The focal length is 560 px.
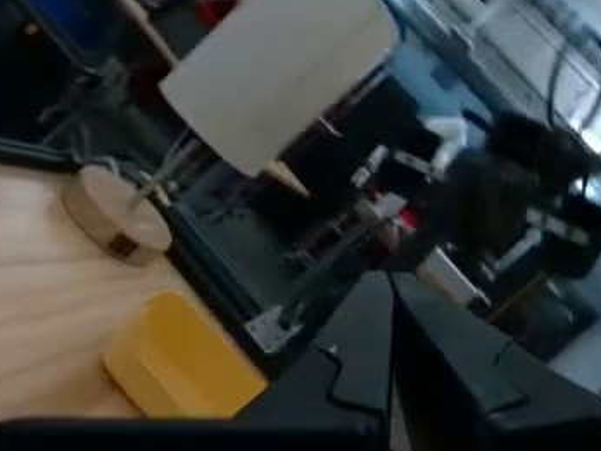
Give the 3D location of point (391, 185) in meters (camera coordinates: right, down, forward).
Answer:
(0.079, -0.035, 0.481)

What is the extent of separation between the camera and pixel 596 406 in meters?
0.06

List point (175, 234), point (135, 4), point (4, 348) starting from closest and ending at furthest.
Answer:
1. point (4, 348)
2. point (175, 234)
3. point (135, 4)

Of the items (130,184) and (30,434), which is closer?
(30,434)

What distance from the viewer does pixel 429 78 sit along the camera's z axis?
3821 millimetres

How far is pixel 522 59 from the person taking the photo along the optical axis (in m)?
3.54

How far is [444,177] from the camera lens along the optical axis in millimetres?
458

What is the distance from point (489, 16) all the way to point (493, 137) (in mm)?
3513

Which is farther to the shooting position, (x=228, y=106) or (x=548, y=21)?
(x=548, y=21)

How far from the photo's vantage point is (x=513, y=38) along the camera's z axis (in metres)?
3.53

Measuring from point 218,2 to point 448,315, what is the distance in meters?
3.33

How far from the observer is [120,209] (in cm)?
67.4

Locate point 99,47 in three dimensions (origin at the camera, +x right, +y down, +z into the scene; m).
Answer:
(-1.081, -0.962, 3.040)

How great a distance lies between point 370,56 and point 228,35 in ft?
0.52

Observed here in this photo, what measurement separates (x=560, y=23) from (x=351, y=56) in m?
3.33

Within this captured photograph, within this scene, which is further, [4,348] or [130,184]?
[130,184]

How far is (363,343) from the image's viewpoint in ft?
0.25

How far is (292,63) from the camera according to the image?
1.949ft

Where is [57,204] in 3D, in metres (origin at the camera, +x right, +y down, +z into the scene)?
(-0.266, -0.024, 0.633)

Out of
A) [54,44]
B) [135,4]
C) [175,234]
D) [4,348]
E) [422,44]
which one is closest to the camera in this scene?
[4,348]

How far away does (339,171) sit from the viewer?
368.6 centimetres

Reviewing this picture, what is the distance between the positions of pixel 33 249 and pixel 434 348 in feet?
1.75

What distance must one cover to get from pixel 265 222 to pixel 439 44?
5.575ft
